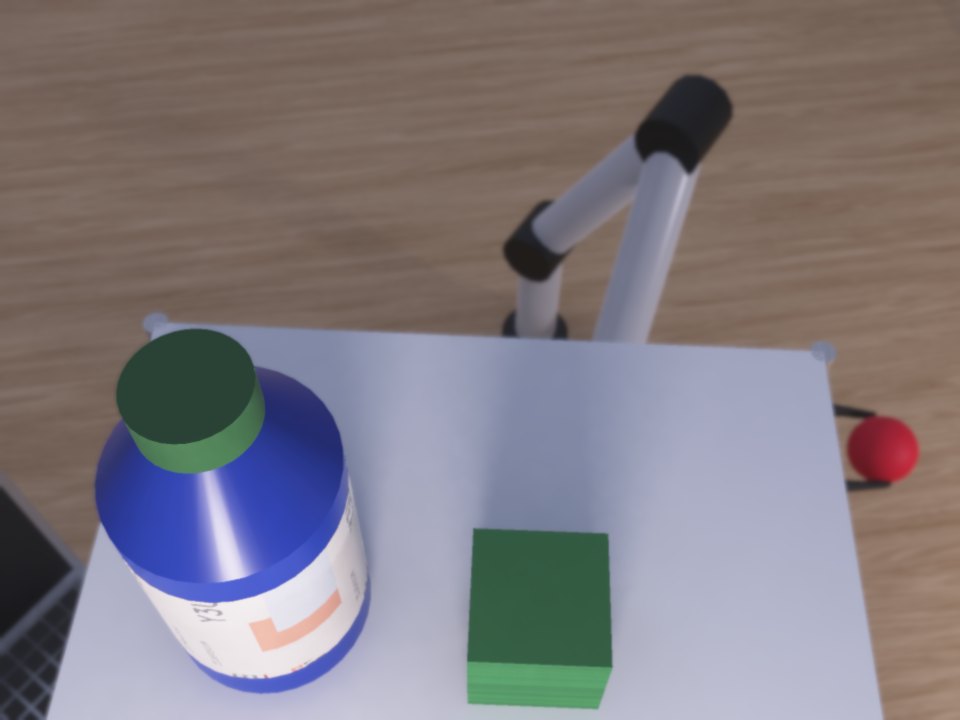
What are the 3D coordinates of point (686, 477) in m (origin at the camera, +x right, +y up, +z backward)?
(0.070, -0.040, -0.356)

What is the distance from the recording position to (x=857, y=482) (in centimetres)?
89.1

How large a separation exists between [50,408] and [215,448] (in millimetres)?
935

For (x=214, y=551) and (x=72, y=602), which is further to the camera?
(x=72, y=602)

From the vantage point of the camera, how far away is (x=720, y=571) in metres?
0.34

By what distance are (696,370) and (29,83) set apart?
1.23 m

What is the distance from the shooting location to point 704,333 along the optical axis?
113.7 centimetres

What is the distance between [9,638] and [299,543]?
803 millimetres

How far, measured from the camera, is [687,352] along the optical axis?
0.38 meters

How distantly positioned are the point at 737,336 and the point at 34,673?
760 mm

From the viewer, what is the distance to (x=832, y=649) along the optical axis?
1.059ft

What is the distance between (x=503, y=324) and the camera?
1.10m

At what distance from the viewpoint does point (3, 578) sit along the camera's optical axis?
898 mm

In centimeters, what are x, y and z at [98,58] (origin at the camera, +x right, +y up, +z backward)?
(-49.9, 39.5, -137.9)

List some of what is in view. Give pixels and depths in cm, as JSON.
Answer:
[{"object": "cube", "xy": [539, 619], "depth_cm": 28.7}, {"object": "ball", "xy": [882, 449], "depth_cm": 89.0}]

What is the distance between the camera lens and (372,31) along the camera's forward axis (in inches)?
55.61

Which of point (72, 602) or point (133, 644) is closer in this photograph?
point (133, 644)

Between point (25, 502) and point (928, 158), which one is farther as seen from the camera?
point (928, 158)
